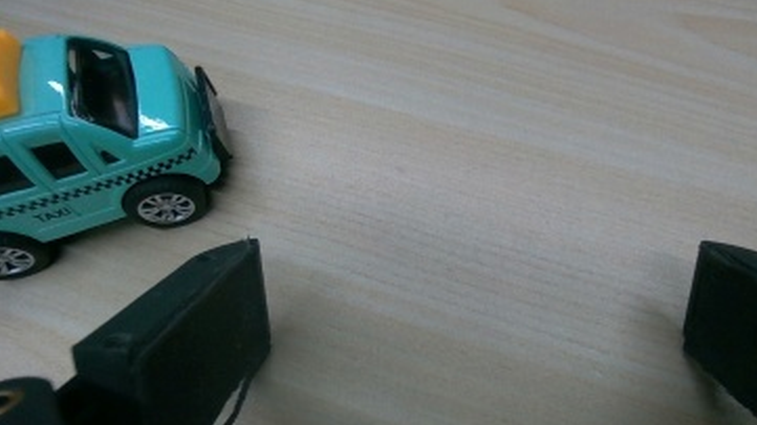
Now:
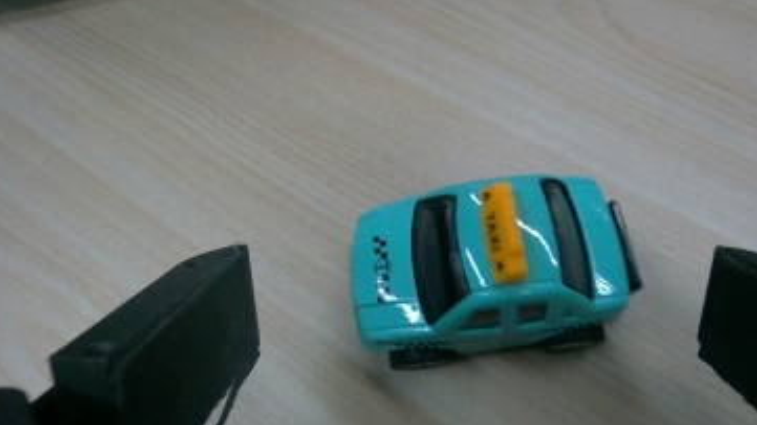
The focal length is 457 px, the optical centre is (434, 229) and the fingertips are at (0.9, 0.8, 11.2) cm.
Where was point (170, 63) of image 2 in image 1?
out of view
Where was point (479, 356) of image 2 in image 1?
[72, 246]
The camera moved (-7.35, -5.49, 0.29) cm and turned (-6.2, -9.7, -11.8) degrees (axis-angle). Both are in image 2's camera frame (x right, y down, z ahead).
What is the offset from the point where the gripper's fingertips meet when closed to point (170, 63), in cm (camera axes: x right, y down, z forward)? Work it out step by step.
Match in image 1: out of view, so can't triangulate
Estimated depth ≈ 16.2 cm
Right of the camera = (x − centre x) × depth / focal length = (170 − 434) × 16.2 / 457 = -9.4 cm
Down from the camera = (y − centre y) × depth / focal length = (63 − 229) × 16.2 / 457 = -5.9 cm
From the fingertips = (right, down, depth) − fingertips = (-9.4, -5.9, 16.2) − (0.9, 0.8, 11.2) = (-10.3, -6.7, 5.0) cm
Would the fingertips close on that exact spot? no
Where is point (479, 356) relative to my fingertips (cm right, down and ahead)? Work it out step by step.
Match in image 1: (72, 246)
Lens distortion: small
Corrected for the turn = (72, 246) rotated by (6.2, 9.7, 11.8) degrees = (189, 138)
Shift in x = 189 − 479 = -290 px
Pixels from centre = 189 − 434 = -245 px
Depth = (focal length × move right − pixels from centre × move ahead) / shift = (457 × (-7.35) − (-245) × 0.29) / (-290) = (-3358.95 − (-71.05)) / (-290) = -3287.9 / (-290) = 11.3 cm
Right of the camera = (x − centre x) × depth / focal length = (479 − 434) × 11.3 / 457 = 1.1 cm
Down from the camera = (y − centre y) × depth / focal length = (356 − 229) × 11.3 / 457 = 3.1 cm
From the fingertips = (right, down, depth) − fingertips = (1.1, 3.1, 11.3) − (0.9, 0.8, 11.2) = (0.2, 2.3, 0.1) cm
Would the fingertips close on that exact spot? no
